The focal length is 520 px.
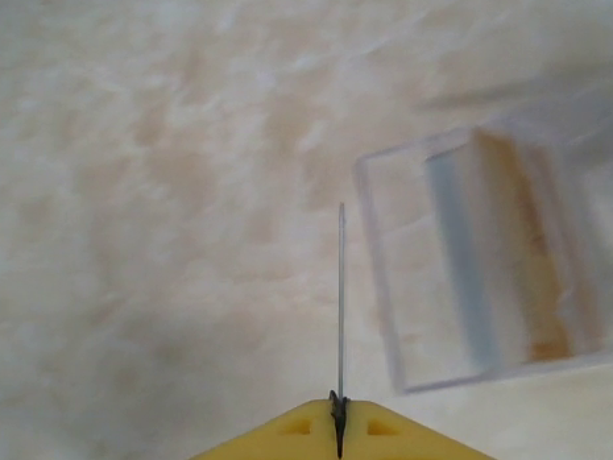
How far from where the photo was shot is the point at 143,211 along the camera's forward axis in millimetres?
398

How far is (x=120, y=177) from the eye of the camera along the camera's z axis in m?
0.42

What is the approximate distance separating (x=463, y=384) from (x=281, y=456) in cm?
19.7

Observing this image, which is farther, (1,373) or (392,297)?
(1,373)

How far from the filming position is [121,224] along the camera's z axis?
1.336 ft

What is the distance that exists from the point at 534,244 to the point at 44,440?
14.75 inches

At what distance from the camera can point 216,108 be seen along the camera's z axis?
381 mm

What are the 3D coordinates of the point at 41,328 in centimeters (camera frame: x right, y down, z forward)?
(-21.4, 8.0, 43.0)

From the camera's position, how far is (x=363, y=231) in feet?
0.96

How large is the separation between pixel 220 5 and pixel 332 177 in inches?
7.41

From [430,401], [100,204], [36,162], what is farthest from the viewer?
[36,162]

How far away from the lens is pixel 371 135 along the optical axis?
1.004 feet

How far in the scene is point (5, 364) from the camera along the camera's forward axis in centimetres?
44.5

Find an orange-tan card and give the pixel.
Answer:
(537, 261)

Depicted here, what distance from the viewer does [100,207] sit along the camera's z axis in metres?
0.43

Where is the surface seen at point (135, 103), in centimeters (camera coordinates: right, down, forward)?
(-14.0, -10.4, 43.4)

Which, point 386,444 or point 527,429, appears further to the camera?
point 527,429

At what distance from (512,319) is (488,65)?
0.14 metres
